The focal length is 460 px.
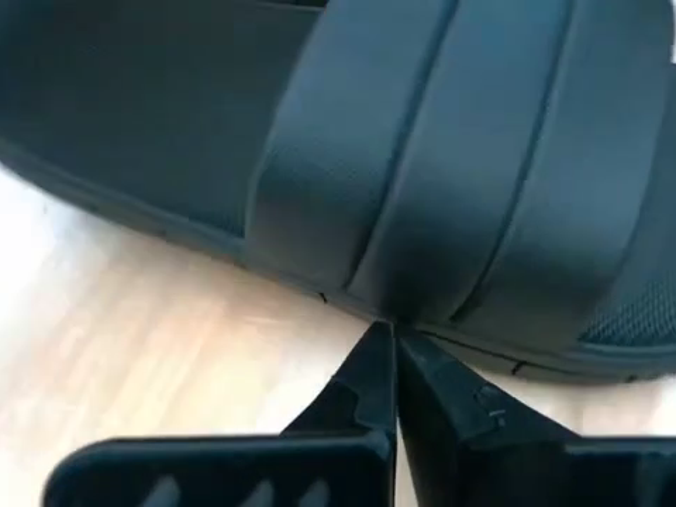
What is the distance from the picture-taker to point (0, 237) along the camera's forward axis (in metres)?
0.161

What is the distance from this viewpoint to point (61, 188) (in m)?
0.136

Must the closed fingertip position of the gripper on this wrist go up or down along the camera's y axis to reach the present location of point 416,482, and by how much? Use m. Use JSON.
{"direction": "down", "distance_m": 0.022}

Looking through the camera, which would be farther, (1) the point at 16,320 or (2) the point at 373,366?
(1) the point at 16,320

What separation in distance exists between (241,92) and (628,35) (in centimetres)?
10.6

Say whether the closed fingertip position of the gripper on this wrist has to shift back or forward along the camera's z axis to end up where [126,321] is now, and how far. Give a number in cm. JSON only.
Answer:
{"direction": "forward", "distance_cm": 2.9}

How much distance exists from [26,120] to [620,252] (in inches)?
6.75

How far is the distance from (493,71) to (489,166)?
19 millimetres

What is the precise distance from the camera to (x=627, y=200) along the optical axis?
0.279 ft

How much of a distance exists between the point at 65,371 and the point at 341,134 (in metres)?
0.107

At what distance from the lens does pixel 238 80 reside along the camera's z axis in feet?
0.489

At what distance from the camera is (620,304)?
0.344 ft

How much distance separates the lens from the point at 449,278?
95mm

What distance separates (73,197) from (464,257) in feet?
0.373

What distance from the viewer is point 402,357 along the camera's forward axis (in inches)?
3.39

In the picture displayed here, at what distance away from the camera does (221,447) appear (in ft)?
0.113

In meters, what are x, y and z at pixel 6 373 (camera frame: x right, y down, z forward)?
(-0.097, 0.035, 0.135)

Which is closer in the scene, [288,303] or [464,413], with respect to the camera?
[464,413]

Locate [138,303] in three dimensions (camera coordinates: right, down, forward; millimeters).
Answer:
(-61, 15, 141)

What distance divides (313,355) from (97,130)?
0.098 meters

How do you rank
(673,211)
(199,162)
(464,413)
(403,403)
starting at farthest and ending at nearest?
1. (199,162)
2. (673,211)
3. (403,403)
4. (464,413)

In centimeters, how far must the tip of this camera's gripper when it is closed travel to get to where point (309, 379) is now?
2.8

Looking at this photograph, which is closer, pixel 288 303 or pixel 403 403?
pixel 403 403

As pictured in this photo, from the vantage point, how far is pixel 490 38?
0.295 ft

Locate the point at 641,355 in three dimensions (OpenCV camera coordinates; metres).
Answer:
(0.069, 0.023, 0.101)

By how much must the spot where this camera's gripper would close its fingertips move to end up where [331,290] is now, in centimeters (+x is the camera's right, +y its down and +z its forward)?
(-1.5, -1.1, 0.6)

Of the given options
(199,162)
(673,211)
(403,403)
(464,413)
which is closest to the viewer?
(464,413)
